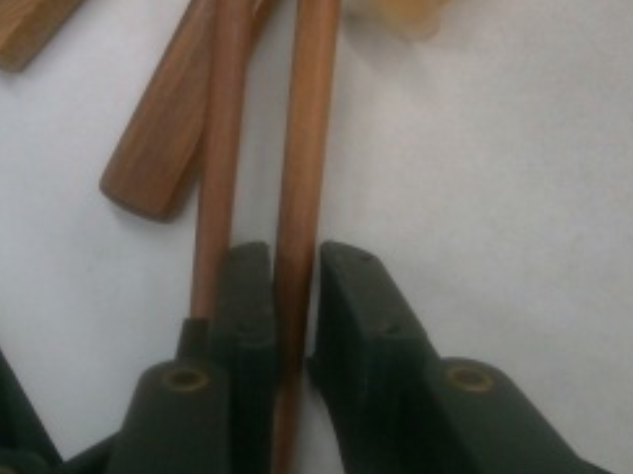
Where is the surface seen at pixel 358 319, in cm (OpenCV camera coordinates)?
(0.5, 1.1, 7.5)

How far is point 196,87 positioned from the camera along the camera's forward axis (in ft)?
0.351

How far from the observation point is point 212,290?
90 millimetres

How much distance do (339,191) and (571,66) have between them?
50 millimetres

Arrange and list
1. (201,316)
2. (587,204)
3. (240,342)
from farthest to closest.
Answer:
(587,204) → (201,316) → (240,342)

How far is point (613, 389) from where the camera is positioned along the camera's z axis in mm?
110

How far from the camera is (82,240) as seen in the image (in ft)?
0.384

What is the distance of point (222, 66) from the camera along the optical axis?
104 millimetres

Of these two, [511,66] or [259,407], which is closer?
[259,407]

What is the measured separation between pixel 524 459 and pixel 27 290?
103mm

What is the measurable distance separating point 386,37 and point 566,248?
0.054 meters

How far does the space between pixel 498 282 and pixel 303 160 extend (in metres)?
0.049

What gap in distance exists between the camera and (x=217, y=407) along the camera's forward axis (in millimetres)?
60

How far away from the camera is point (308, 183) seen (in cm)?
8.7

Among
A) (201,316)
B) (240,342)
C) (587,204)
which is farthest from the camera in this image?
(587,204)

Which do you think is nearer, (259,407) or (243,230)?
(259,407)

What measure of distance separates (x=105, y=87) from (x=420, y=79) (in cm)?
6.7

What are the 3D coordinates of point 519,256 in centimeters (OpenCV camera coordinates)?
(3.8, 0.4, 11.3)

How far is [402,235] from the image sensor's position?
114 mm

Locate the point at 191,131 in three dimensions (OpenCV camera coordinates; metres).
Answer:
(-0.024, -0.020, 0.107)

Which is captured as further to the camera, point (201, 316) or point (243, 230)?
point (243, 230)

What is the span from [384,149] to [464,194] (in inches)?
0.70

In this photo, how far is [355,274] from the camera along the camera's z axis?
0.086m
